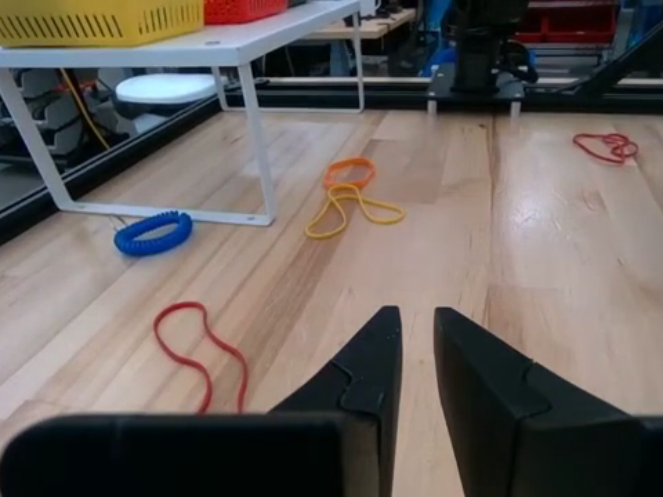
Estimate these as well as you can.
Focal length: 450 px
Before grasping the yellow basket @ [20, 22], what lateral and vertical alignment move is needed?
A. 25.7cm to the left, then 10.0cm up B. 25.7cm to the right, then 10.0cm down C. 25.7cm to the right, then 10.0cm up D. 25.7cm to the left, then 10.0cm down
A. 25.7cm to the left, then 10.0cm up
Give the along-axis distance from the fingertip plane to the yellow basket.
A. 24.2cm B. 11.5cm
A. 24.2cm
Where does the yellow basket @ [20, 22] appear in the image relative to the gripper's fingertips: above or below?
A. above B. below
A. above
